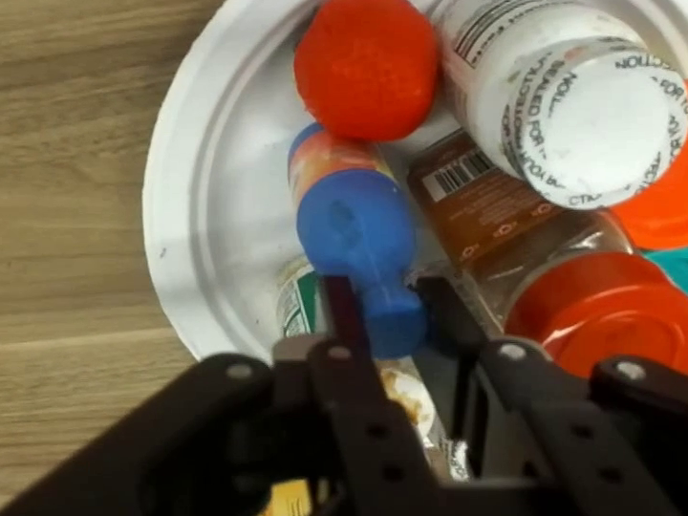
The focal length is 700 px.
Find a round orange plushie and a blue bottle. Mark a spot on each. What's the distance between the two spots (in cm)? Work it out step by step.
Round orange plushie: pixel (367, 64), depth ≈ 19.6 cm
Blue bottle: pixel (356, 225), depth ≈ 18.1 cm
Gap across the image ≈ 4.5 cm
Depth gap = 19.6 − 18.1 = 1.5 cm
Distance = √(gap across the image² + depth gap²) = √(4.5² + 1.5²) = 4.7 cm
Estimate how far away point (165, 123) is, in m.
0.223
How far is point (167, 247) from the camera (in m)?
0.243
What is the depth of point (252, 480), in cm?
12.0
